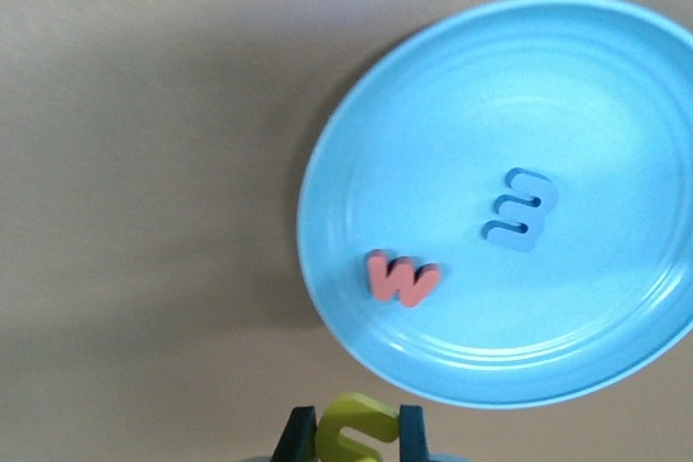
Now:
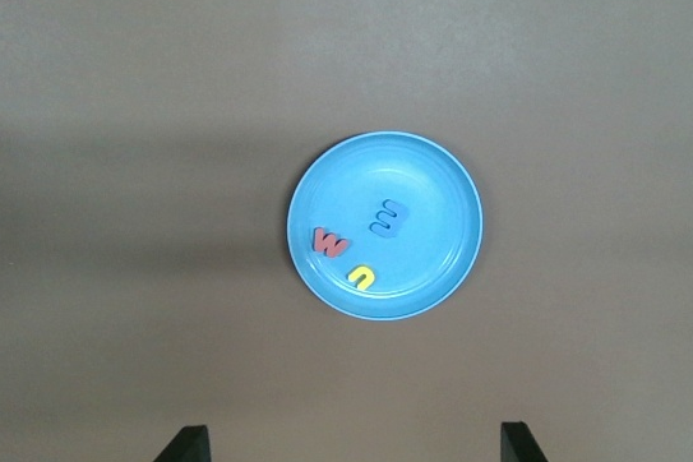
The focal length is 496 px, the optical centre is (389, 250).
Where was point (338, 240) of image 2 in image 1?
[419, 270]
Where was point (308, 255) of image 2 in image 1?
[359, 310]
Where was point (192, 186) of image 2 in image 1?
[103, 211]
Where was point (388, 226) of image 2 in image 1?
[523, 227]
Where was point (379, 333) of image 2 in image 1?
[520, 410]
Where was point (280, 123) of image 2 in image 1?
[237, 36]
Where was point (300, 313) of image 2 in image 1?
[369, 395]
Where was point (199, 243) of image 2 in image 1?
[155, 309]
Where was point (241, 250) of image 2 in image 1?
[235, 311]
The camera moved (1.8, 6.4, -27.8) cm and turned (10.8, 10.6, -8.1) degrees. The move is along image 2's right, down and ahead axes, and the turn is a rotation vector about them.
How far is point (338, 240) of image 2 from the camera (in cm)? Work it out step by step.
In image 1: (419, 270)
Lens distortion: small
Corrected for the turn = (419, 270) rotated by (-10.8, -10.6, 8.1) degrees = (316, 363)
Disparity in y = 363 − 240 = 123 px
Pixels from centre = 363 − 250 = 113 px
Depth = (focal length × move down − pixels from centre × move ahead) / disparity = (496 × 6.4 − 113 × (-27.8)) / 123 = (3174.4 − (-3141.4)) / 123 = 6315.8 / 123 = 51.3 cm
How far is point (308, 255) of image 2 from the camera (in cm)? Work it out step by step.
In image 1: (359, 310)
Lens distortion: small
Corrected for the turn = (359, 310) rotated by (-10.8, -10.6, 8.1) degrees = (246, 400)
Disparity in y = 400 − 255 = 145 px
Pixels from centre = 400 − 250 = 150 px
Depth = (focal length × move down − pixels from centre × move ahead) / disparity = (496 × 6.4 − 150 × (-27.8)) / 145 = (3174.4 − (-4170)) / 145 = 7344.4 / 145 = 50.7 cm
